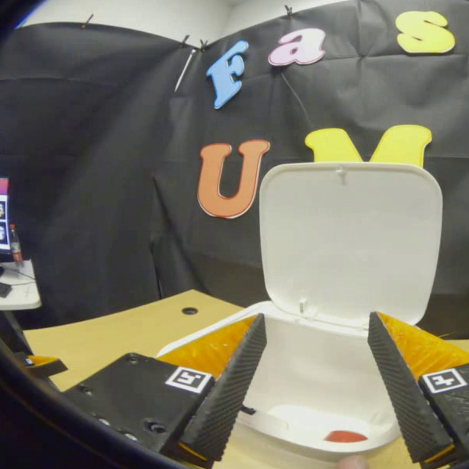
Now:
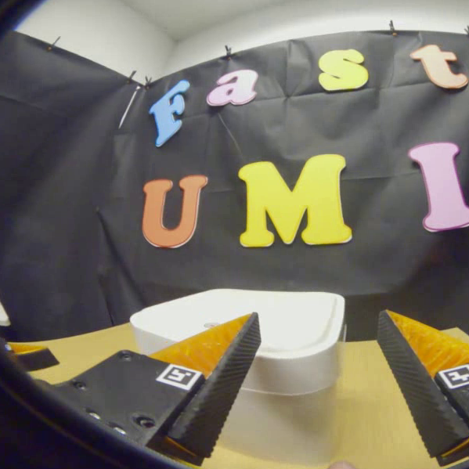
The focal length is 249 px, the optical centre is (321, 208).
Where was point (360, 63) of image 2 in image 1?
[444, 26]
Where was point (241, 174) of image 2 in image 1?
[308, 140]
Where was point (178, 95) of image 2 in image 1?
[237, 56]
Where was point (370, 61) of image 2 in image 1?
[455, 25]
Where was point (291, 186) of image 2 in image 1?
[366, 159]
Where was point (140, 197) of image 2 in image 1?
[197, 162]
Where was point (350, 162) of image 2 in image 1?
[436, 136]
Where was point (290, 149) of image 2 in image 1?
[365, 115]
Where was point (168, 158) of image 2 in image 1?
[228, 121]
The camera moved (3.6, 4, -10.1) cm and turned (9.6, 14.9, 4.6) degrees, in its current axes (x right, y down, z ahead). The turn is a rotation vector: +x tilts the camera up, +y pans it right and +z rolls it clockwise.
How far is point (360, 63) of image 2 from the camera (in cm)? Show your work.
In image 1: (444, 26)
Lens distortion: too large to triangulate
Estimated depth: about 82.5 cm
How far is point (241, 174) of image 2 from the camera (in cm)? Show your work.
In image 1: (308, 140)
Lens distortion: too large to triangulate
Estimated depth: about 81.4 cm
